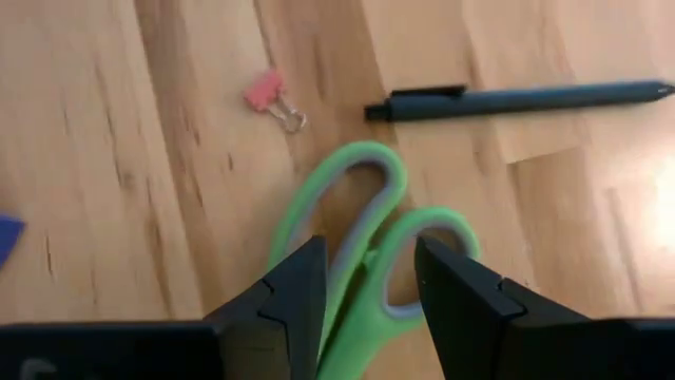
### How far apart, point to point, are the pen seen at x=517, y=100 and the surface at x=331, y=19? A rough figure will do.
Best guess: 8 centimetres.

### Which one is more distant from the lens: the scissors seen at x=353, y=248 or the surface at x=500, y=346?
It would be the scissors seen at x=353, y=248.

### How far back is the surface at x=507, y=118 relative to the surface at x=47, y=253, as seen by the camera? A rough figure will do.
The gap is 3 centimetres.

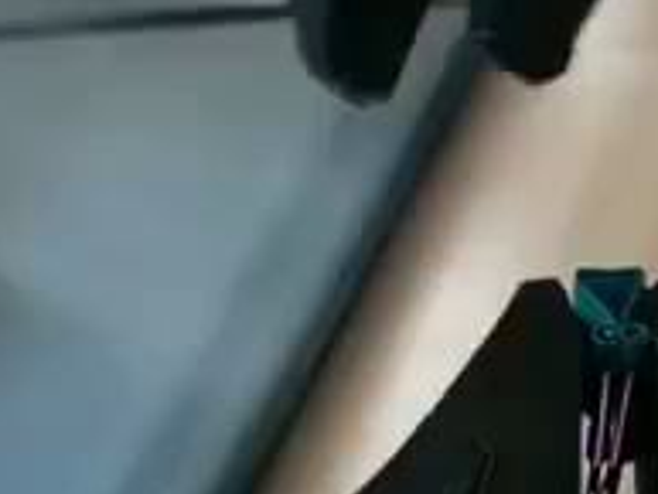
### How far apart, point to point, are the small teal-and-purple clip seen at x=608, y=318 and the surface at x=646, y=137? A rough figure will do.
Best guess: 33 centimetres.

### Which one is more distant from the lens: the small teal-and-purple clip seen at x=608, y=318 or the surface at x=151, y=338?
It would be the surface at x=151, y=338.

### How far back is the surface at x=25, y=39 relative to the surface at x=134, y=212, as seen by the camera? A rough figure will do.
The gap is 108 centimetres.

